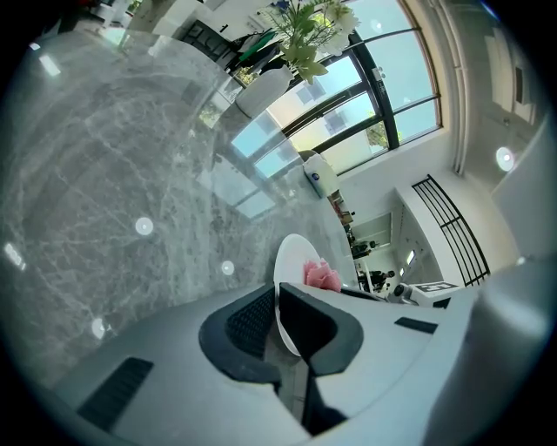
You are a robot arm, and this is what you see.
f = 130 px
### Estimate how far from the lens pixel (218, 146) is. Report lengths in inches. Digits only.
5.4

### Find the plate. Give the pixel, then the depth in inches. Don't guess: give absent if it isn't shown.
(291, 257), 6.3in

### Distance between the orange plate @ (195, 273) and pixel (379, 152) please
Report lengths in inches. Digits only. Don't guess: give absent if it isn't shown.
absent

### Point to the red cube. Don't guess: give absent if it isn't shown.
absent

### Which sits in front relative to the camera, pixel (352, 289) or pixel (191, 267)?
pixel (191, 267)

